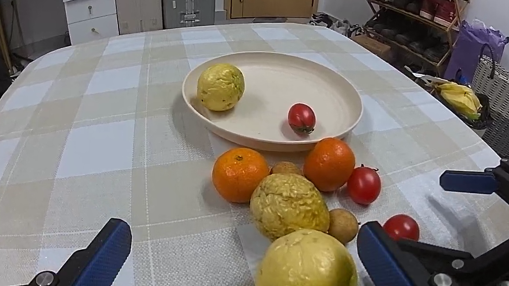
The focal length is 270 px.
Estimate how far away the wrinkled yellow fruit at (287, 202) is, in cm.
20.2
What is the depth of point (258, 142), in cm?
27.2
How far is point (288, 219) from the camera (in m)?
0.182
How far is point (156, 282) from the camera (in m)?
0.181
